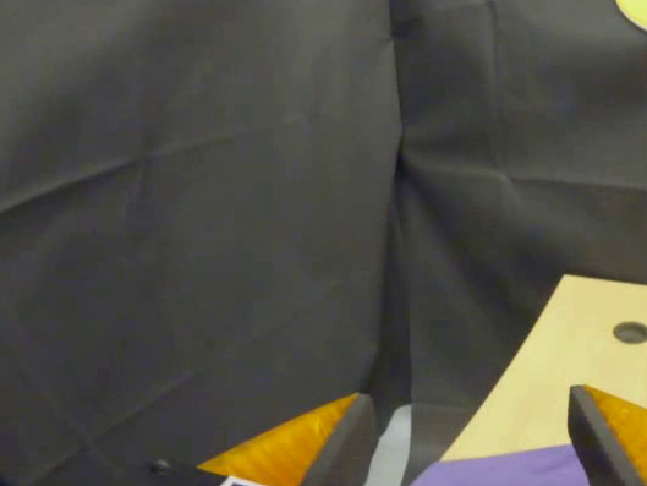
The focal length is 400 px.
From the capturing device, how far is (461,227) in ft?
2.910

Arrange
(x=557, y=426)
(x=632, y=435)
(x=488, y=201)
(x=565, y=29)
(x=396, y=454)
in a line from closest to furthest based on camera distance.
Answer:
1. (x=632, y=435)
2. (x=557, y=426)
3. (x=565, y=29)
4. (x=488, y=201)
5. (x=396, y=454)

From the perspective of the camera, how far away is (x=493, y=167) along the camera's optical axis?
77.0 centimetres

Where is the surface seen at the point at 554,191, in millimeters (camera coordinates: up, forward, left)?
(116, 667, -451)

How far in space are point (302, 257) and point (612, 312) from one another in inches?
24.02

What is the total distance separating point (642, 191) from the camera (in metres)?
0.518

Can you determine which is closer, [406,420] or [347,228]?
[347,228]

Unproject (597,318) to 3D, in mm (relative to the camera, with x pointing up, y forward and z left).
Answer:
(-145, 487, -412)

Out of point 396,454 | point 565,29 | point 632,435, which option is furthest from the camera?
point 396,454

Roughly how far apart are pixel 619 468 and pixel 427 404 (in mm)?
1209

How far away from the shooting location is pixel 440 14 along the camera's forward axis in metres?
0.753

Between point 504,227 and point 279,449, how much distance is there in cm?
80.2

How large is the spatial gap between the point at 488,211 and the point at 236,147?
0.562 metres

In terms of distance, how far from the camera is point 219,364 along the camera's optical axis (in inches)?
28.41

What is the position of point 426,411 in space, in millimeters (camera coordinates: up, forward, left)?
(-622, 1128, -285)

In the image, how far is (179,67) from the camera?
638mm

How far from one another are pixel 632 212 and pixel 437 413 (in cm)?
92.0

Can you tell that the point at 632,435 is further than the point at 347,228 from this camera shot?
No

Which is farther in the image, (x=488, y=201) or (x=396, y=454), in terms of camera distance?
(x=396, y=454)

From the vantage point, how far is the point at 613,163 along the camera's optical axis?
552 millimetres

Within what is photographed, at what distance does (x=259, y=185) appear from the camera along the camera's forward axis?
76.9cm

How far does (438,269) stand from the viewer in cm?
98.1

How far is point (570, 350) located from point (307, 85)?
77.2 cm
